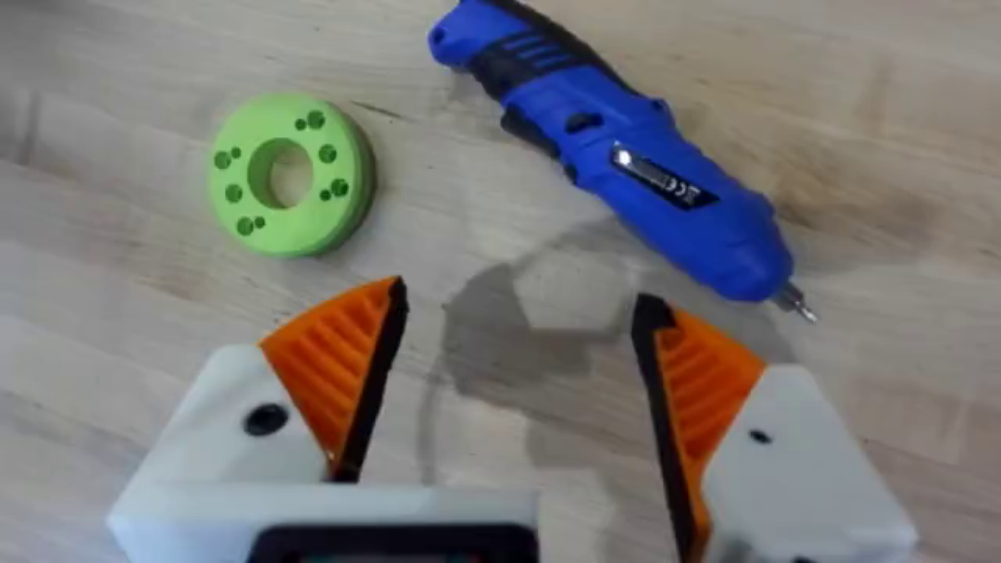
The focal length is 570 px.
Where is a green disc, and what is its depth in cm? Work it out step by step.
Pixel: (279, 122)
Endpoints: (210, 175), (371, 175)
Span in the image = 371 - 210 = 161 px
True span: about 8.9 cm
Depth = focal length * true span / span in the image = 570 * 8.9 / 161 = 31.5 cm
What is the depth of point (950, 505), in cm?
27.5
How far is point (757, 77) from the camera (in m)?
0.286
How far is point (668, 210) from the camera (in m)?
0.249
